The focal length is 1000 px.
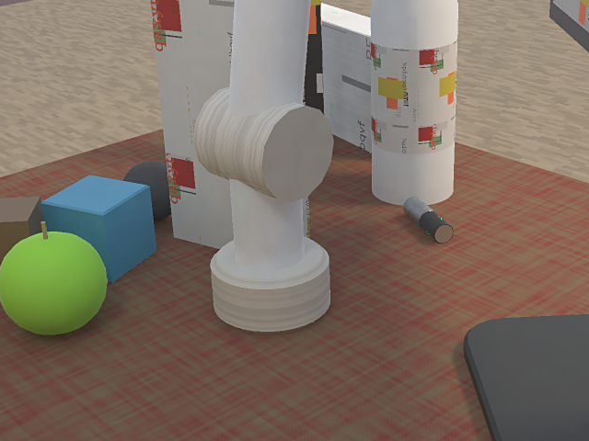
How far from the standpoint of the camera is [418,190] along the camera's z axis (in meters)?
0.715

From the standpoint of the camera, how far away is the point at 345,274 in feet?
2.064

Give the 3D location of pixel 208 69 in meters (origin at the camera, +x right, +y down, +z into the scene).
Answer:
(-0.053, -0.093, 0.614)

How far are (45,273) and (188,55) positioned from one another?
16.6cm

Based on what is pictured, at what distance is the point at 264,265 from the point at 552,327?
0.161 meters

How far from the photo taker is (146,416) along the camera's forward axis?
1.638 feet

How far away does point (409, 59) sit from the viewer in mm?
675

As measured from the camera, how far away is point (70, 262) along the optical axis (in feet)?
1.805

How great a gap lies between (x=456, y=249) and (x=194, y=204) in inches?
6.89

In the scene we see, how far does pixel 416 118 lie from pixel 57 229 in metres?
0.253

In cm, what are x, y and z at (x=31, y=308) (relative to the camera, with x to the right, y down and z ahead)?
(-14.4, 4.8, 54.6)

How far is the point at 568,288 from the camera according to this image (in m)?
0.601

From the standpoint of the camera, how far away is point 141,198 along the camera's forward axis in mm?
641

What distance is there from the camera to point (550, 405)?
47.8 cm

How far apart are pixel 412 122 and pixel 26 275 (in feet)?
0.950

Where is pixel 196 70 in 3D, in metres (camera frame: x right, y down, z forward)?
(-0.061, -0.093, 0.619)

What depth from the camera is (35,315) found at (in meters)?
0.547
